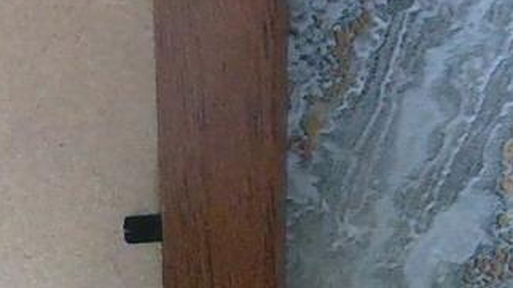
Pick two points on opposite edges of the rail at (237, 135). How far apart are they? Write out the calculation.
Actual size ≈ 1.7 cm
Endpoints: (158, 135), (285, 135)
Size in the image = 285 − 158 = 127 px
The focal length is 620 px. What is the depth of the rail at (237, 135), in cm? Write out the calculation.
Depth = focal length × actual size / size in the image = 620 × 1.7 / 127 = 8.3 cm
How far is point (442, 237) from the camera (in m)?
0.09
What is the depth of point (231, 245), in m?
0.08
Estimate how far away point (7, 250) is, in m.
0.10
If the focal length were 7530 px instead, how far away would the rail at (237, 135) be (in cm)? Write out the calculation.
Depth = focal length × actual size / size in the image = 7530 × 1.7 / 127 = 100.8 cm
